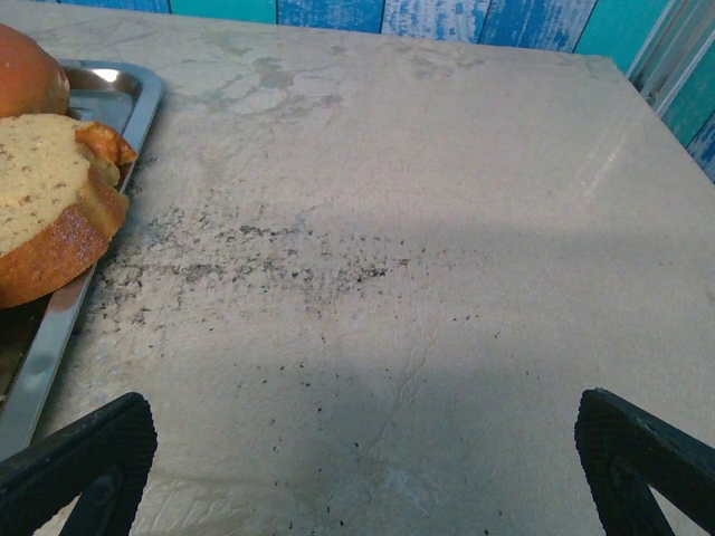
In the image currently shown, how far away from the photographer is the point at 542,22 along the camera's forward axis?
15.77 inches

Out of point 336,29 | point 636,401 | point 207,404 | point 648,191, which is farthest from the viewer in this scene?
point 336,29

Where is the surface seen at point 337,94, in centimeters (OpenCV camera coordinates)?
(-1.4, -12.4, 31.7)

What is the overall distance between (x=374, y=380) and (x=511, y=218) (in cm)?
13.2

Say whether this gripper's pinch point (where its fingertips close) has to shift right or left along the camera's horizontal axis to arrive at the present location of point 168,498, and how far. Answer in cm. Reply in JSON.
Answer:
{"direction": "left", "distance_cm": 6.5}

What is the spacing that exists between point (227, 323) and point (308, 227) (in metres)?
0.068

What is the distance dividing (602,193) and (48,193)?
0.987 feet

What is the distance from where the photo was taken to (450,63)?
0.369 metres

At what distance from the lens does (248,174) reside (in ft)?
0.826

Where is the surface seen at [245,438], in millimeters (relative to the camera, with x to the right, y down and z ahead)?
(-41, 63, 160)

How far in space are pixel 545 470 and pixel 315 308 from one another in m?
0.113

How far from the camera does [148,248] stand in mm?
210

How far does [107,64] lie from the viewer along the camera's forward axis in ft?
0.966

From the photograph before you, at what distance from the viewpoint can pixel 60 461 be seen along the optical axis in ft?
0.224

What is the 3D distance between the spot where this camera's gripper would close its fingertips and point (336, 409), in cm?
7.9

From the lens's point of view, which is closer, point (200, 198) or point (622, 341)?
point (622, 341)

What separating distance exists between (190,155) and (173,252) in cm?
7.6

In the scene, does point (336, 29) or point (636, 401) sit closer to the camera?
point (636, 401)

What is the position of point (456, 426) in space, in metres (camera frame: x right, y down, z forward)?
(0.039, 0.063, 0.171)

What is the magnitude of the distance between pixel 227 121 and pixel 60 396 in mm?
189

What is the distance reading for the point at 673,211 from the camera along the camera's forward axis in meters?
0.273

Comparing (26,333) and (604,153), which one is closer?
(26,333)

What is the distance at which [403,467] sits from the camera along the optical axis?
0.522ft

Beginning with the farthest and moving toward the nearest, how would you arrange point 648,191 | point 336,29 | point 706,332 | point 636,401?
point 336,29 > point 648,191 > point 706,332 > point 636,401

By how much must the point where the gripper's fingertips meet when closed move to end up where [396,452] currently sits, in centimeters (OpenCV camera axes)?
(1.3, 3.7, 6.7)

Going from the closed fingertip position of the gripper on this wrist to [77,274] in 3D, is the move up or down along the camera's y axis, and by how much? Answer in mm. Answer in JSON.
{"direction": "up", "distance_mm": 29}

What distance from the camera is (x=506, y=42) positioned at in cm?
41.5
